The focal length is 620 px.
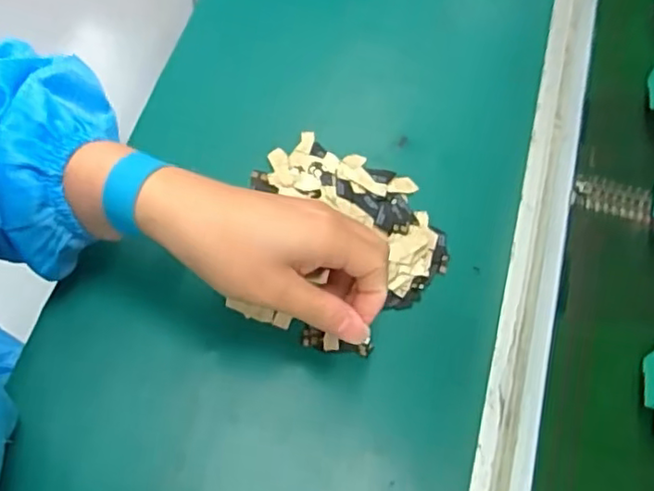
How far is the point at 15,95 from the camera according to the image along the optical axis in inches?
12.99

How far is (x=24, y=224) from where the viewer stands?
0.335 m

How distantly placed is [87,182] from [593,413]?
0.356 metres

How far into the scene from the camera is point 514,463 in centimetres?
38.6

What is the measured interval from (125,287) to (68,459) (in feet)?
0.523

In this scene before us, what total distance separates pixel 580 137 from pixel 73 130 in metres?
0.386

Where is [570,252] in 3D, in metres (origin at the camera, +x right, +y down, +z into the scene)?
(0.178, 0.007, 0.478)

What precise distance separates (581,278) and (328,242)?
23.2 centimetres

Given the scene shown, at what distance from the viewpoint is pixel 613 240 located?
1.565 feet

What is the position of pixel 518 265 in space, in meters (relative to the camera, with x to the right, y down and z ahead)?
(0.136, 0.016, 0.461)

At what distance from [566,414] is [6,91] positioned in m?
0.403

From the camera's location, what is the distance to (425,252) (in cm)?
44.8

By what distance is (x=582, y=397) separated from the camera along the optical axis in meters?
0.433

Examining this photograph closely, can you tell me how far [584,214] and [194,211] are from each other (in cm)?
30.6

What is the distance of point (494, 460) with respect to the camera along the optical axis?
0.390 m

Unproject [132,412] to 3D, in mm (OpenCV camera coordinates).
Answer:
(-166, 143, 508)

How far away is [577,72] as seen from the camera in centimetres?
55.0

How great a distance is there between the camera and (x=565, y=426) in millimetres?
425
